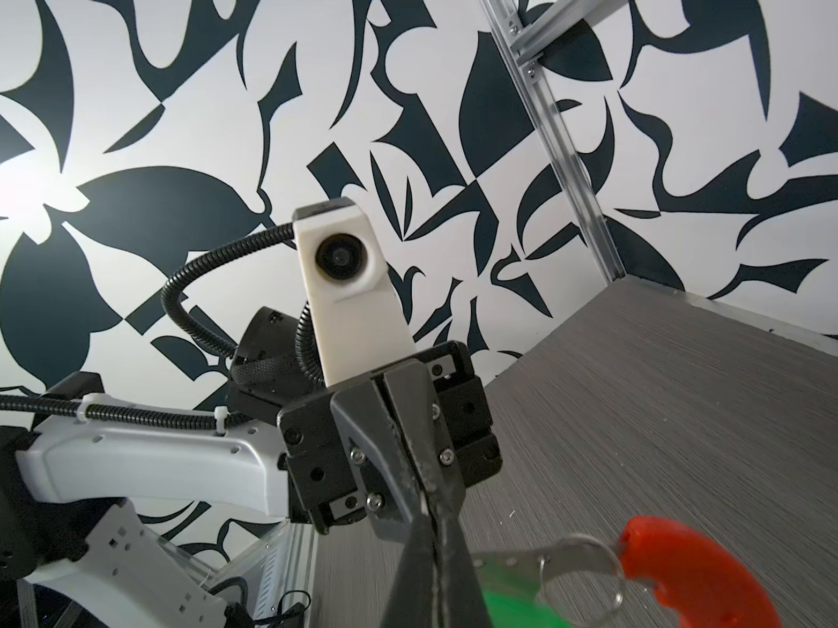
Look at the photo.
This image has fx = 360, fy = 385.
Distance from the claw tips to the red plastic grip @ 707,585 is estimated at 0.07 m.
